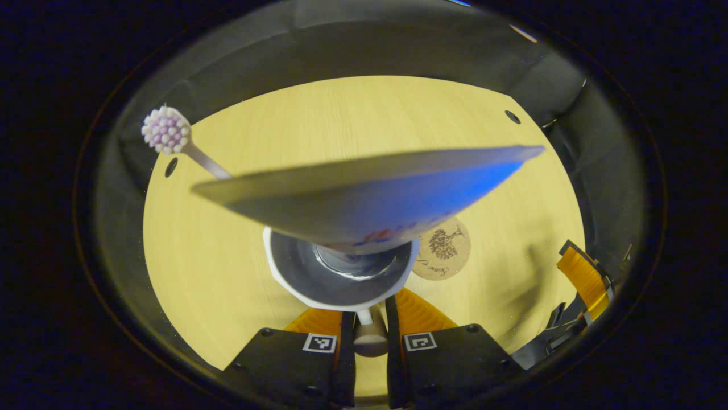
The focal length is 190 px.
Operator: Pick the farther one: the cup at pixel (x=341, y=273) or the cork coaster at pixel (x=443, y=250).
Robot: Of the cup at pixel (x=341, y=273) and the cork coaster at pixel (x=443, y=250), the one sitting further away is the cork coaster.
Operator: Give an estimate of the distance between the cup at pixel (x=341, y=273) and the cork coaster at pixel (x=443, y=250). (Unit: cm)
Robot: The 3D distance between the cup at pixel (x=341, y=273) and the cork coaster at pixel (x=443, y=250) comes to 14.2 cm.
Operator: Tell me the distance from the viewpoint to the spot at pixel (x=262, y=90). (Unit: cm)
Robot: The spot at pixel (x=262, y=90) has a depth from the camera of 31.4 cm.
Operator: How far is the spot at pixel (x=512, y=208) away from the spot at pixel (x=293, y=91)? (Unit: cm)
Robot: The distance separating the spot at pixel (x=512, y=208) and the spot at pixel (x=293, y=91) is roughly 50.4 cm.
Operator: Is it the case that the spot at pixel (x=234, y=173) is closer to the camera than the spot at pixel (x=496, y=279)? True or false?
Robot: false
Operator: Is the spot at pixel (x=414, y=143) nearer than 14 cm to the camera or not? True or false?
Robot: false
